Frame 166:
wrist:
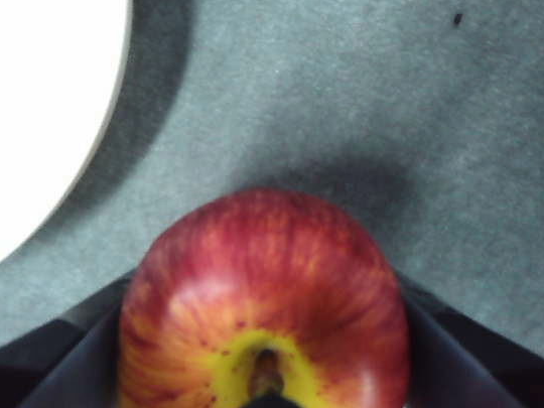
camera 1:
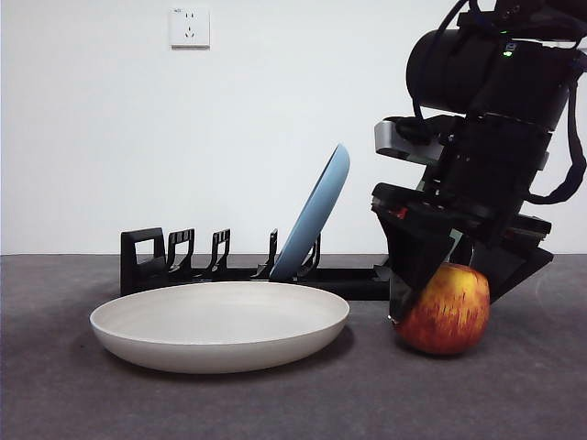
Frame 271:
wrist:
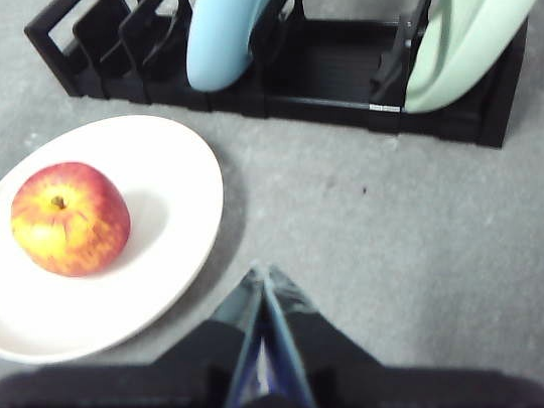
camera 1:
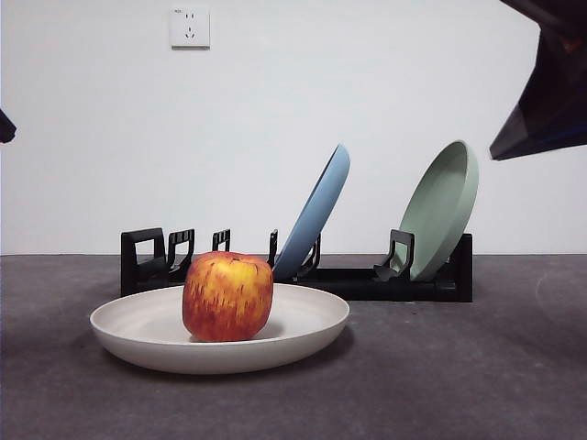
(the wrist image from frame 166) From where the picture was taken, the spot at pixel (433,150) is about 146 mm away.
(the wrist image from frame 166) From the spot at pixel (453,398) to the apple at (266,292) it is 45 mm.
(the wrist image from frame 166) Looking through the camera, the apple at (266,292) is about 86 mm away.
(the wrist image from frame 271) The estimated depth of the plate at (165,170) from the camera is 359 mm.
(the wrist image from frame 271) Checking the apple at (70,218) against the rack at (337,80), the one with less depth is the apple.
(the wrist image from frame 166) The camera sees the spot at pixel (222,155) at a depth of 154 mm.
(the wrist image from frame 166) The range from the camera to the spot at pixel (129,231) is 160 mm.
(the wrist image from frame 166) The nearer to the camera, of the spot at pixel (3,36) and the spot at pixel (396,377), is the spot at pixel (396,377).
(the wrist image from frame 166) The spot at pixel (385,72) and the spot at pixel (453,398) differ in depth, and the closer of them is the spot at pixel (453,398).
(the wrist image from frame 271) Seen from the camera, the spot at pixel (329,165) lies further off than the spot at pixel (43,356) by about 64 mm.
